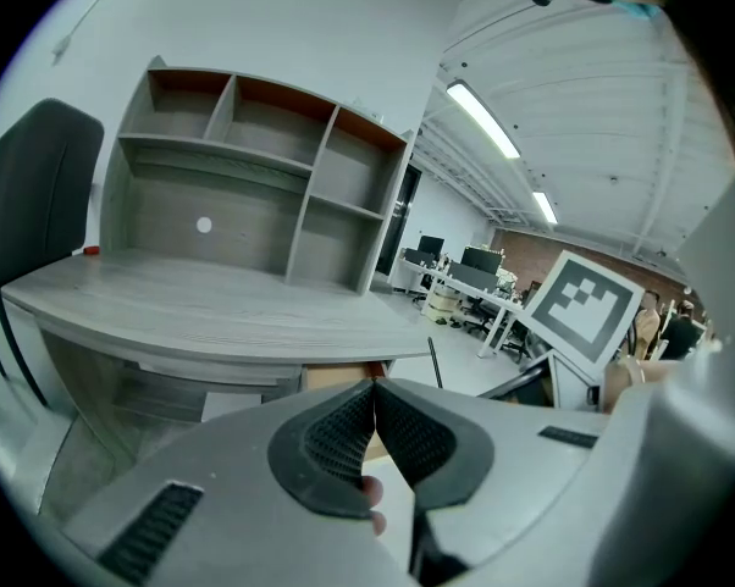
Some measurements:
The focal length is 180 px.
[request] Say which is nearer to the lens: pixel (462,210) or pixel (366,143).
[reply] pixel (366,143)
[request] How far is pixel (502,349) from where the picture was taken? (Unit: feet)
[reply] about 8.4 ft
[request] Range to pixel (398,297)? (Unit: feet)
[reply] about 12.4 ft
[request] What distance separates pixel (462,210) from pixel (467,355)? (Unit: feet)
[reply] about 11.5 ft
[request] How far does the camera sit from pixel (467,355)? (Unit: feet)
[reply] about 6.8 ft
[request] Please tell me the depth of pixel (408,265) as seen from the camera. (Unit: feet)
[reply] about 11.5 ft
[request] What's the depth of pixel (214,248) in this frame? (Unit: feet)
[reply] about 1.6 ft
